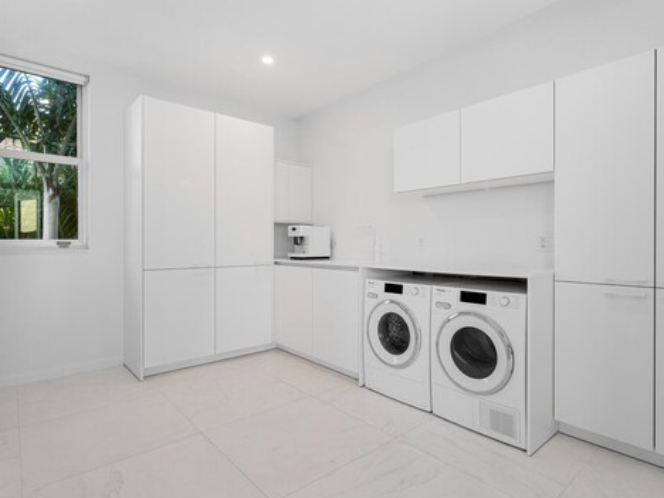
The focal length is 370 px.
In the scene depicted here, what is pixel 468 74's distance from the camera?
9.46ft

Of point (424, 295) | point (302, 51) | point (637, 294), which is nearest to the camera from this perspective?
point (637, 294)

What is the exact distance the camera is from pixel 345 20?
8.59 feet

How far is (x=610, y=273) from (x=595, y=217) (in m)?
0.30

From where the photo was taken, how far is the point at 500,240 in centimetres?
267

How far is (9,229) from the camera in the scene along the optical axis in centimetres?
300

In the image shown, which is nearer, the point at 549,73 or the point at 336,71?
the point at 549,73

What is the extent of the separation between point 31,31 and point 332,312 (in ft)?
10.2

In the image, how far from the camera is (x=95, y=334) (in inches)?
129

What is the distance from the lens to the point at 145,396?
2.69 metres

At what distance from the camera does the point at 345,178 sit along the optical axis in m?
3.99

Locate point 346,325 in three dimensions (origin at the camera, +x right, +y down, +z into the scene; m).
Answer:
(0.12, 0.62, 2.97)

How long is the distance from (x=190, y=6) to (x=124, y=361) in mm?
2943

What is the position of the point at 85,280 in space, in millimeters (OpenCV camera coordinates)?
(-2107, 268, 3219)

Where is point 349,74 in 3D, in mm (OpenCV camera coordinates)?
(172, -1642, 3459)

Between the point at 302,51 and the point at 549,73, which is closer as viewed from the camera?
the point at 549,73

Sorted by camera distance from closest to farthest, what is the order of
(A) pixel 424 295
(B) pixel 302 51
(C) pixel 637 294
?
(C) pixel 637 294, (A) pixel 424 295, (B) pixel 302 51

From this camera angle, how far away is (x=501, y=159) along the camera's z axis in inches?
91.0

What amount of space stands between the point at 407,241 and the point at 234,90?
2.36 meters

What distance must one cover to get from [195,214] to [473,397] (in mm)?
2583

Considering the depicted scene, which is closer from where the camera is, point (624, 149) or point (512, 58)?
point (624, 149)

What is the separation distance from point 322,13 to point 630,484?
3.17 m

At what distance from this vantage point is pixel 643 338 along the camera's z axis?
175 cm
